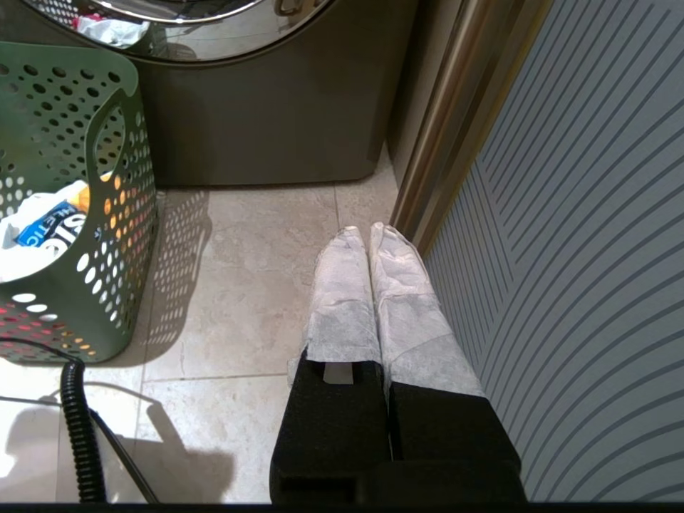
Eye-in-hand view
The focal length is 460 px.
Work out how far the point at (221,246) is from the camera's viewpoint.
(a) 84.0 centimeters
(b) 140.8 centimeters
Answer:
a
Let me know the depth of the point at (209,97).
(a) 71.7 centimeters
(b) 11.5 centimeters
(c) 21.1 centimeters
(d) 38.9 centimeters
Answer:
a
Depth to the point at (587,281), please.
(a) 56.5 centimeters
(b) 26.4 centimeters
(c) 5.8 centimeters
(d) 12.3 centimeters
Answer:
b
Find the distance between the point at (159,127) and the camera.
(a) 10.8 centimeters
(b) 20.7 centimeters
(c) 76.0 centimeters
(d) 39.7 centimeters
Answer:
c
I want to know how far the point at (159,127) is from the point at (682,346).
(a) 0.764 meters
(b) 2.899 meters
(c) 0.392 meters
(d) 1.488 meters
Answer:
a
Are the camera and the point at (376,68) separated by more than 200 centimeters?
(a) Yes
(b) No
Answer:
b
